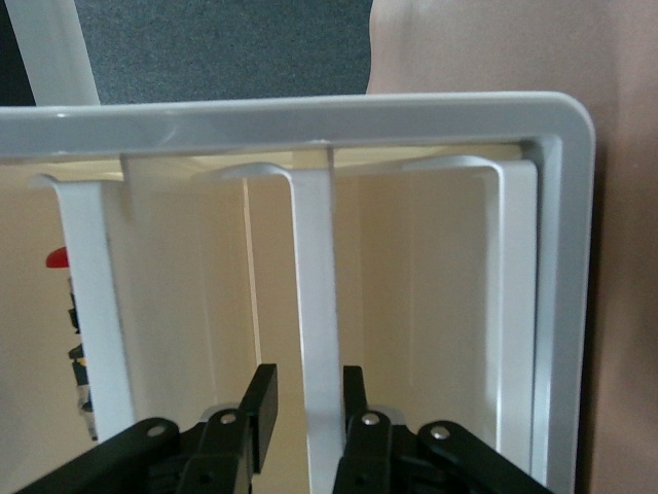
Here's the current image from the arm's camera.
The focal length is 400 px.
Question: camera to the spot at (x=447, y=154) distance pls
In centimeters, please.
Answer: Approx. 12.5 centimetres

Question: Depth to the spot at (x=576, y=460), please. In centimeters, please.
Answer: Approx. 14.1 centimetres

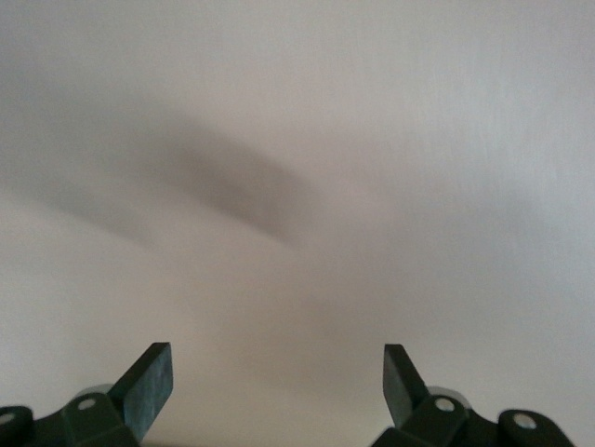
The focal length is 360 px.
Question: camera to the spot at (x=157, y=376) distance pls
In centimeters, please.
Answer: Approx. 13.5 centimetres

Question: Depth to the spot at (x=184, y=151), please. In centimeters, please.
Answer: Approx. 20.8 centimetres

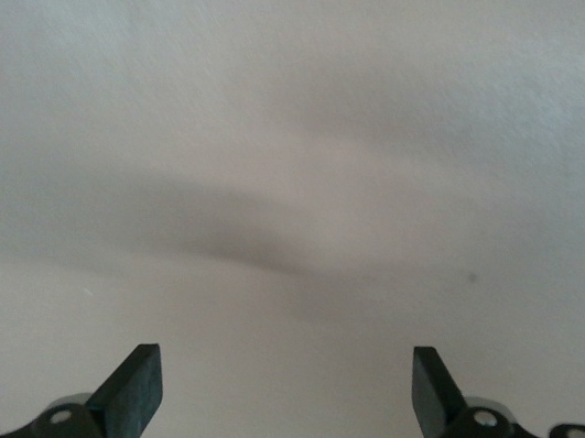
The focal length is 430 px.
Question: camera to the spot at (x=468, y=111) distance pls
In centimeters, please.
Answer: Approx. 19.5 centimetres

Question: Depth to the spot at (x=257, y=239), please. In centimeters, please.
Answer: Approx. 21.9 centimetres

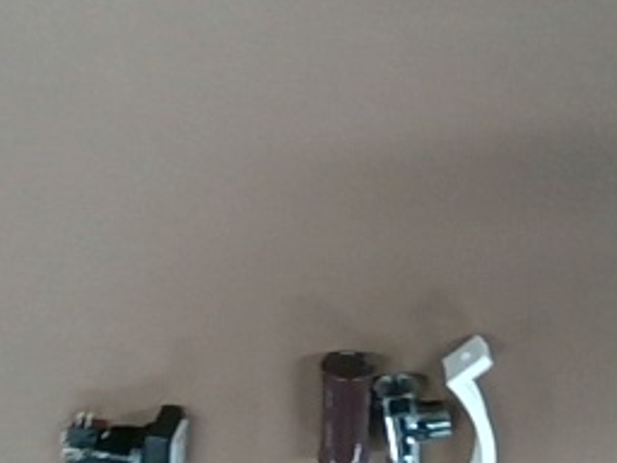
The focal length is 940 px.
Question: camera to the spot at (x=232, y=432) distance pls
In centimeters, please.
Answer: Approx. 51.6 centimetres

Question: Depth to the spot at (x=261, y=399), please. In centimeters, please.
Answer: Approx. 51.0 centimetres

